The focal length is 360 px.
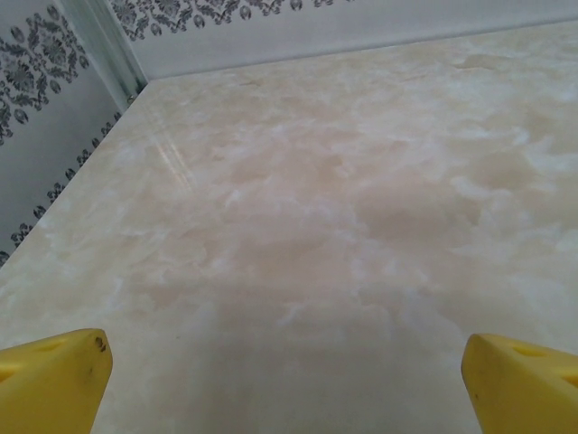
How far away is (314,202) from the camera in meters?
0.240

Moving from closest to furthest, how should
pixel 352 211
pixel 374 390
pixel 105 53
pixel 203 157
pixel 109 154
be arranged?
pixel 374 390 → pixel 352 211 → pixel 203 157 → pixel 109 154 → pixel 105 53

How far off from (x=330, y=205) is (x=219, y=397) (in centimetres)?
13.1

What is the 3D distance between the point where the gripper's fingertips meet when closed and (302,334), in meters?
0.089

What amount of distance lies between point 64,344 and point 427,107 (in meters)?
0.288

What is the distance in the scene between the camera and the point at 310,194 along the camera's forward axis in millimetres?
246

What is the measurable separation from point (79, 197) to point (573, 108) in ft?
1.279

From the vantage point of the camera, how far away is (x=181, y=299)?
0.210m

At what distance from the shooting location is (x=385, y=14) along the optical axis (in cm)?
38.4

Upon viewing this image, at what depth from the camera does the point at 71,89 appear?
416mm

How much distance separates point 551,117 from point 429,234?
136mm

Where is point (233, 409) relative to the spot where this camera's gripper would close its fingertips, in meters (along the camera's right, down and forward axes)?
(-0.024, 0.053, 0.069)

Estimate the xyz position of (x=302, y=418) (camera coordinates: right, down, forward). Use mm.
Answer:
(8, 86, 154)

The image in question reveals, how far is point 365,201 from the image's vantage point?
230mm

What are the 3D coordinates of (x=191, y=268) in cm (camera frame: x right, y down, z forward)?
(-5.8, 3.1, 22.5)

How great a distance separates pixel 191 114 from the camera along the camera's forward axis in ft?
1.191

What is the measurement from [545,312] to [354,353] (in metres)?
0.089

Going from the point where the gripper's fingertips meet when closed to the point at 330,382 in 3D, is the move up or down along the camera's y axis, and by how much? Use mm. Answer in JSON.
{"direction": "down", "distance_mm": 40}

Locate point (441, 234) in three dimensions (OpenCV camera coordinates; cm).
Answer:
(9.0, 0.8, 20.1)

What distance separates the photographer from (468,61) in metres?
0.315

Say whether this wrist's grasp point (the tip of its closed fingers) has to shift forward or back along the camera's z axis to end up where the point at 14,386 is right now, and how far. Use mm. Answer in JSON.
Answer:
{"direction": "back", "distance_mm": 29}

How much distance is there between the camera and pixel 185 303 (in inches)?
8.17

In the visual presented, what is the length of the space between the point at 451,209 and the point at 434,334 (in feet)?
0.267

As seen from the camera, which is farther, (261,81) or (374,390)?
(261,81)

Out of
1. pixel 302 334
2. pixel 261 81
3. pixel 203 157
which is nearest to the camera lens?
pixel 302 334

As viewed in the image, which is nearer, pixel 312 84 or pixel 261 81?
pixel 312 84

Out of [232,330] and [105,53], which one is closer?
[232,330]
